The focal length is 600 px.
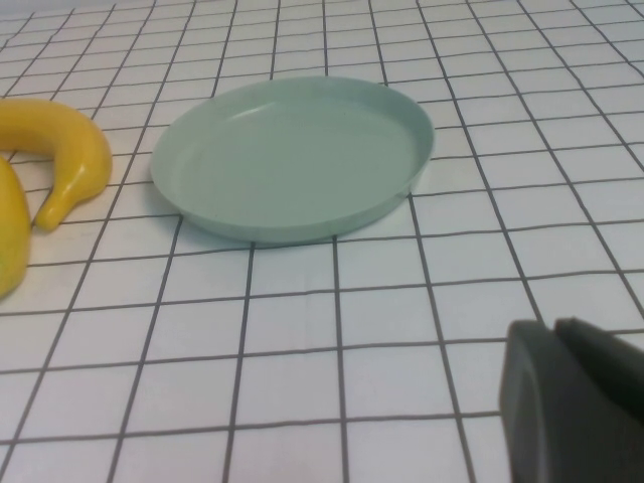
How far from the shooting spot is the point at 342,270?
0.331 metres

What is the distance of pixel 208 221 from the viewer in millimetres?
345

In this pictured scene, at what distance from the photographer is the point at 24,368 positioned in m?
0.292

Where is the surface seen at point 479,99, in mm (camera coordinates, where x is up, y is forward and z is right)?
(118, 482, 131)

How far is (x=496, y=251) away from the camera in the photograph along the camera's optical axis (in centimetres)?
33.6

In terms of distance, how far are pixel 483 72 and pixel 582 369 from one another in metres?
0.468

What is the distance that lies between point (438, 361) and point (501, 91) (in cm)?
29.2

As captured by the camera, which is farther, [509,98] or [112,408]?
[509,98]

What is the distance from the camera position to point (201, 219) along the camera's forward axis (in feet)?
1.141

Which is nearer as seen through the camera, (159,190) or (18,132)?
(159,190)

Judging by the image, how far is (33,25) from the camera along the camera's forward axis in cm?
70.6

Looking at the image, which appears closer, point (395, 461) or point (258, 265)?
point (395, 461)

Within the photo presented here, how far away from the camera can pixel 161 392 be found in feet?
0.902

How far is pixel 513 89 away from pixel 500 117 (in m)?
0.051

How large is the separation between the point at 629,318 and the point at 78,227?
31.1 cm

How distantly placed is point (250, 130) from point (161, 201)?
9.6cm

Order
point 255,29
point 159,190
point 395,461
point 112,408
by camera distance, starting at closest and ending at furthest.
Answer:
point 395,461, point 112,408, point 159,190, point 255,29

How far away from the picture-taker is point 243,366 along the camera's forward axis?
283 mm

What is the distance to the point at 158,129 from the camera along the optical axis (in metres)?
0.482

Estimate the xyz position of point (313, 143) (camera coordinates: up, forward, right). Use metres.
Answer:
(0.075, 0.430, 0.000)

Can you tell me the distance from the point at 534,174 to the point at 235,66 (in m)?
0.307

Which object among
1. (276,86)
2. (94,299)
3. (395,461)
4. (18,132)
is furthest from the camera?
(276,86)

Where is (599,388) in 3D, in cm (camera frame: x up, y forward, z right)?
(-2.1, 8.9, 4.2)
